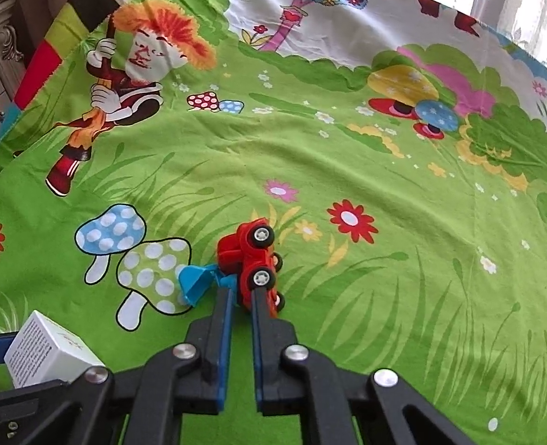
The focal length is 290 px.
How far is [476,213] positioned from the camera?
21.9 cm

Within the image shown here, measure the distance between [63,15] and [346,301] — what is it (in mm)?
353

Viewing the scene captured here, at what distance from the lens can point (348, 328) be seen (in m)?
0.160

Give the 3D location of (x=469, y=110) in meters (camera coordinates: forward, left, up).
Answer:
(0.281, -0.247, 0.135)

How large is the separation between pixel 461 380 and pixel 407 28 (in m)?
0.401

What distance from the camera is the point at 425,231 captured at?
8.05 inches

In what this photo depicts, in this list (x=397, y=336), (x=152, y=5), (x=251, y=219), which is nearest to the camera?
(x=397, y=336)

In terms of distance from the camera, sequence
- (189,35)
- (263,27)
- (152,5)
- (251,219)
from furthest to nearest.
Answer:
(263,27)
(189,35)
(152,5)
(251,219)

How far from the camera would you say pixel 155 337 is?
0.148 metres

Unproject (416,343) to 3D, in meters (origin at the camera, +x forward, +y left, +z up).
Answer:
(0.154, -0.091, -0.075)

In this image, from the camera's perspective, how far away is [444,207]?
0.221 meters

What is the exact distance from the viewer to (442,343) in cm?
15.4

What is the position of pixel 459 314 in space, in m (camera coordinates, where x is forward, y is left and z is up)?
(0.165, -0.131, -0.063)

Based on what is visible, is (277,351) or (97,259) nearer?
(277,351)

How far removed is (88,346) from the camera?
13.7 cm

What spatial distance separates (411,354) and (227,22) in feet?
1.304

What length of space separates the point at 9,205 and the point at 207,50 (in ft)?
0.883

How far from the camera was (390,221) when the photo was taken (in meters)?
0.208

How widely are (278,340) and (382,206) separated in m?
0.160

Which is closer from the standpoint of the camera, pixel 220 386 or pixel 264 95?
pixel 220 386

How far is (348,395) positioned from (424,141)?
283 millimetres

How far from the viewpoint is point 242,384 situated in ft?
0.454

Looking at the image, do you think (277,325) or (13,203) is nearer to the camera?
(277,325)
